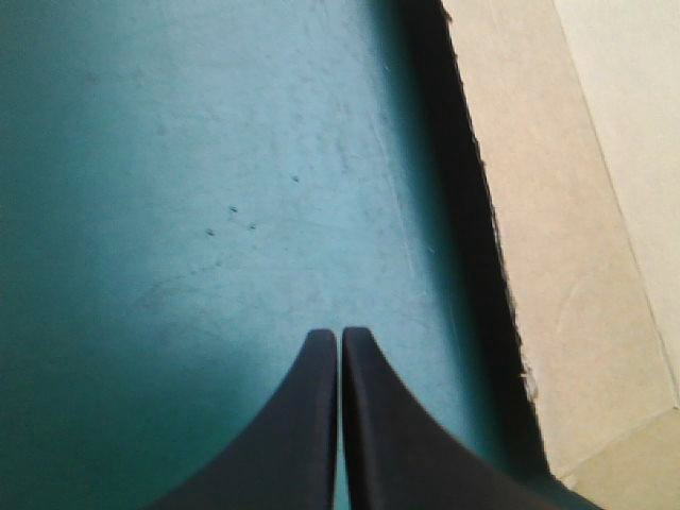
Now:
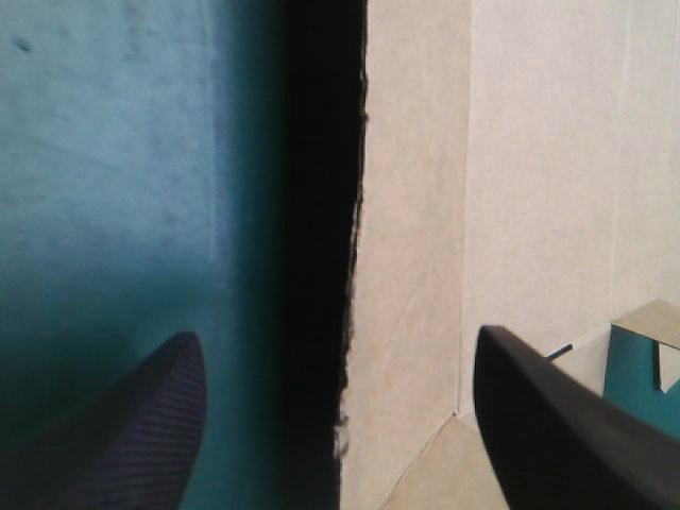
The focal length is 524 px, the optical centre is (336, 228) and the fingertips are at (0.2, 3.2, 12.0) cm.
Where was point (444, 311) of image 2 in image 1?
[623, 306]
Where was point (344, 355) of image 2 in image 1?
[514, 321]
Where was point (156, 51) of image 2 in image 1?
[357, 165]
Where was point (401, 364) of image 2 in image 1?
[579, 341]
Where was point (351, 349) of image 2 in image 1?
[517, 316]
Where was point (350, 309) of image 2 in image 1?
[508, 288]
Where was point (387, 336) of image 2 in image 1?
[554, 313]
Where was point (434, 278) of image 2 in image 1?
[596, 275]
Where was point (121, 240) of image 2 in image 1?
[357, 269]
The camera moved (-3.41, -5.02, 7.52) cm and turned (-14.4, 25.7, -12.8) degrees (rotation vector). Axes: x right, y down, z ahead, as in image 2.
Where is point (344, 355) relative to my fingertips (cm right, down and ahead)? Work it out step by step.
Same point in image 1: (514, 321)
Lens distortion: small
Corrected for the turn = (514, 321) rotated by (14.4, -25.7, 12.8) degrees = (263, 195)
Disparity in y = 195 - 355 = -160 px
Pixels from centre = 195 - 228 = -33 px
Depth = (focal length * move down - pixels from centre * move ahead) / disparity = (524 * (-5.02) - (-33) * 7.52) / (-160) = (-2630.48 - (-248.16)) / (-160) = -2382.32 / (-160) = 14.9 cm
Right of the camera = (x - centre x) * depth / focal length = (344 - 336) * 14.9 / 524 = 0.2 cm
Down from the camera = (y - centre y) * depth / focal length = (355 - 228) * 14.9 / 524 = 3.6 cm
Offset = (right, down, depth) - fingertips = (0.2, 3.6, 14.9) - (0.2, 3.2, 12.0) = (0.0, 0.4, 2.9) cm
If I closed now, would that point be between the fingertips? no
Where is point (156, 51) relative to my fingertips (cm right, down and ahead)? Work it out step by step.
Same point in image 1: (357, 165)
Lens distortion: small
Corrected for the turn = (357, 165) rotated by (14.4, -25.7, 12.8) degrees = (136, -11)
Disparity in y = -11 - 51 = -62 px
Pixels from centre = -11 - 228 = -239 px
Depth = (focal length * move down - pixels from centre * move ahead) / disparity = (524 * (-5.02) - (-239) * 7.52) / (-62) = (-2630.48 - (-1797.28)) / (-62) = -833.2 / (-62) = 13.4 cm
Right of the camera = (x - centre x) * depth / focal length = (156 - 336) * 13.4 / 524 = -4.6 cm
Down from the camera = (y - centre y) * depth / focal length = (51 - 228) * 13.4 / 524 = -4.5 cm
Offset = (right, down, depth) - fingertips = (-4.6, -4.5, 13.4) - (0.2, 3.2, 12.0) = (-4.8, -7.7, 1.4) cm
If I closed now, would that point be between the fingertips? no
